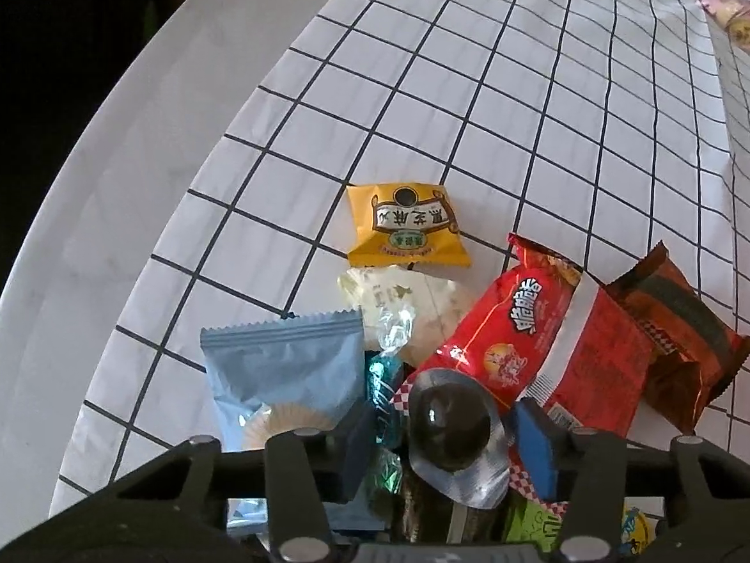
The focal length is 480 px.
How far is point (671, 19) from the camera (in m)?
0.417
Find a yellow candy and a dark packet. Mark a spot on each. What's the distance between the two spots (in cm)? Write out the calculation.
Yellow candy: at (403, 221), depth ≈ 21.5 cm
Dark packet: at (701, 354), depth ≈ 21.5 cm
Offset in the image plane ≈ 16.0 cm
Depth offset = 21.5 − 21.5 = 0.0 cm
Straight-line distance = √(offset in the image plane² + depth offset²) = √(16.0² + 0.0²) = 16.0 cm
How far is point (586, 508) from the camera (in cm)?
7.0
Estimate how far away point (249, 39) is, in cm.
25.1
